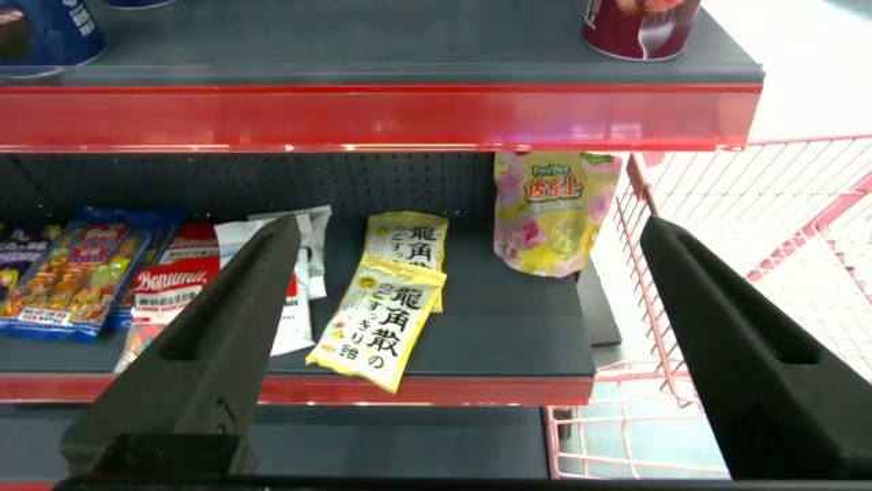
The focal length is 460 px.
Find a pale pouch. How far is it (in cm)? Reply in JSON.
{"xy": [374, 328], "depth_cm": 61.3}
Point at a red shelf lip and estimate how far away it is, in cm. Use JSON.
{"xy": [504, 116], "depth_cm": 28.1}
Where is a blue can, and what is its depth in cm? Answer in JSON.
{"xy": [52, 40], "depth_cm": 27.8}
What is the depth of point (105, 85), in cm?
28.0
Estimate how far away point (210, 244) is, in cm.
71.8
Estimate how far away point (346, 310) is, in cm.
63.3
